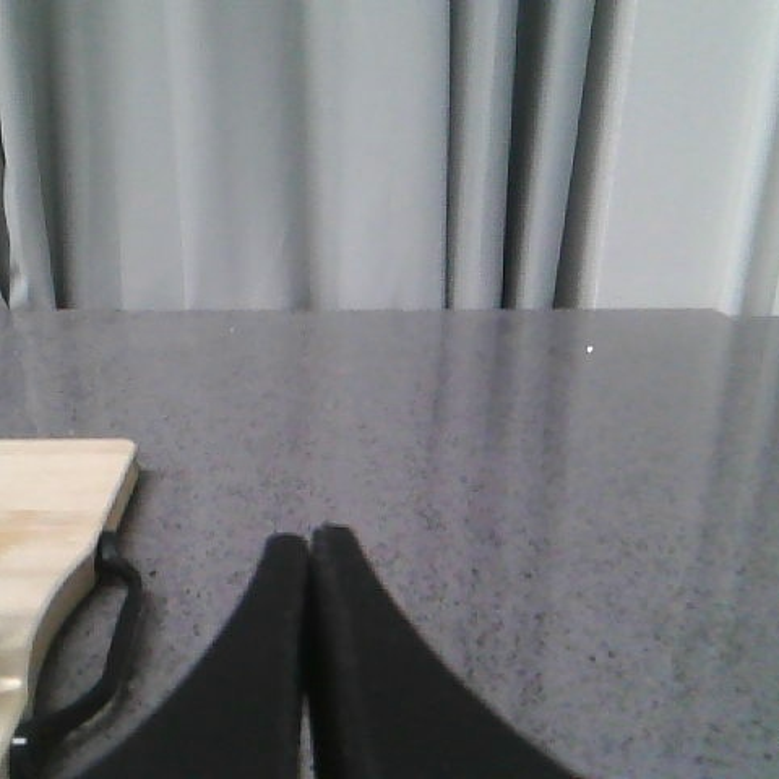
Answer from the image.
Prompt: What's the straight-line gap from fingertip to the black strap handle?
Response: 0.141 m.

